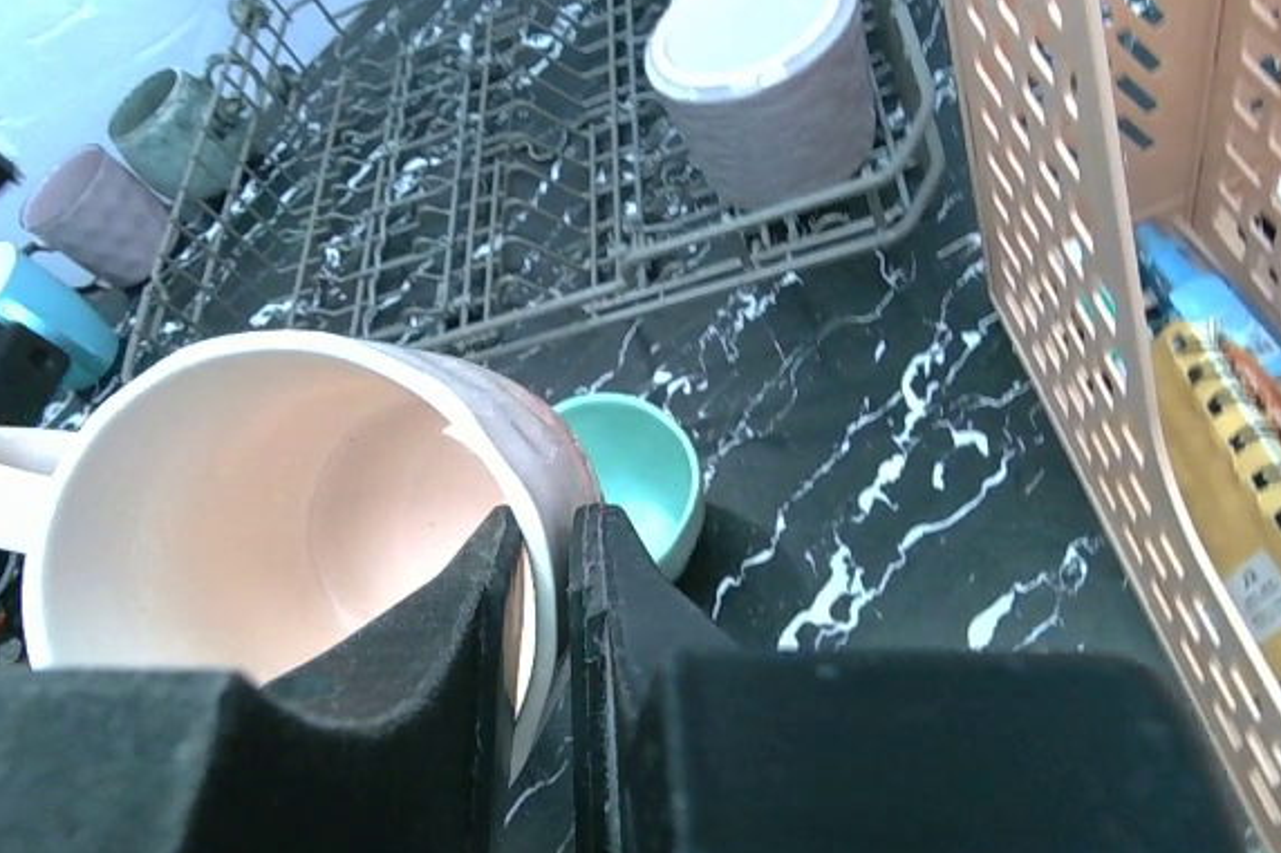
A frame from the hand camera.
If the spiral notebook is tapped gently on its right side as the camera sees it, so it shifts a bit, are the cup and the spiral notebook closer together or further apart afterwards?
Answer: closer together
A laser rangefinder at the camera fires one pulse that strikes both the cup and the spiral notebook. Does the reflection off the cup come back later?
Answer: yes
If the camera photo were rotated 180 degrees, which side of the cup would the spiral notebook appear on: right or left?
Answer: left
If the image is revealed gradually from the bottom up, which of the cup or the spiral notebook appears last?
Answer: the cup
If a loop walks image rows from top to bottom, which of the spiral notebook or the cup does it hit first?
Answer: the cup
